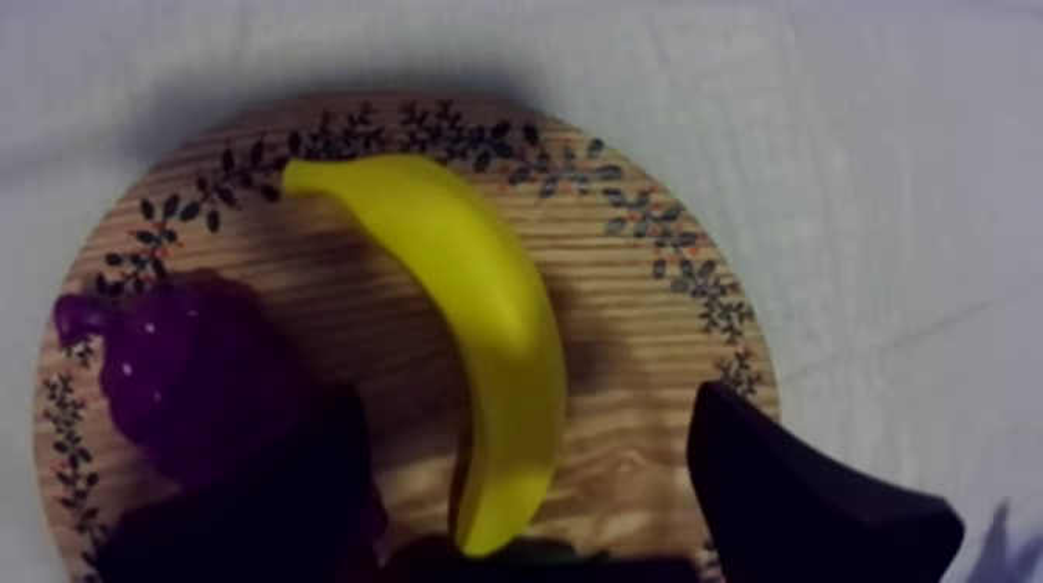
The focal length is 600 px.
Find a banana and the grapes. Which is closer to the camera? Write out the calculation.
Banana: at (481, 310), depth ≈ 18.5 cm
Grapes: at (187, 374), depth ≈ 15.9 cm
Comparison: 15.9 < 18.5
Closer to the camera: grapes
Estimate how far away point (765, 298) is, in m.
0.25
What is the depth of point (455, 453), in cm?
22.7
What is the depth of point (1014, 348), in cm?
29.4
